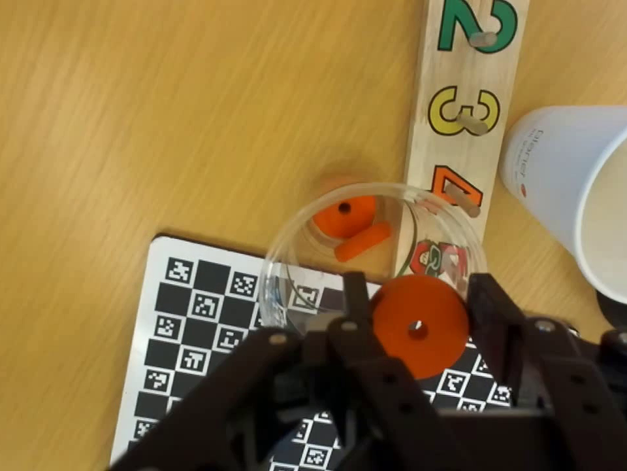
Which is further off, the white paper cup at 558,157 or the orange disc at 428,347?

white paper cup

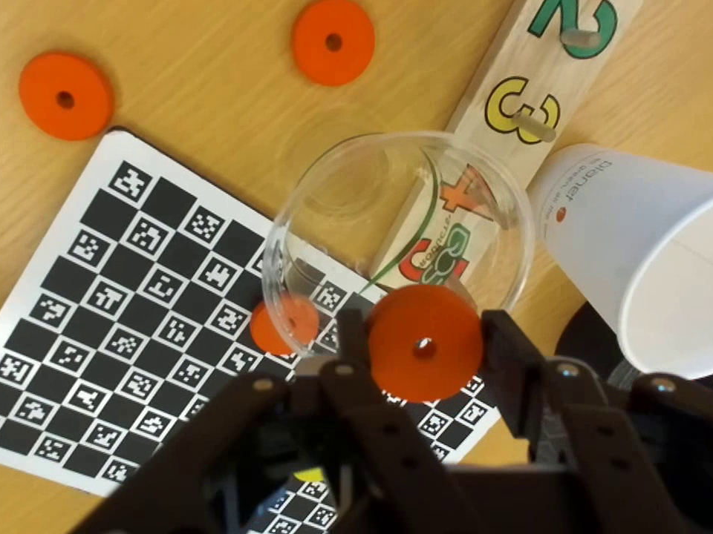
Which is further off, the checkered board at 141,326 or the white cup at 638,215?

checkered board

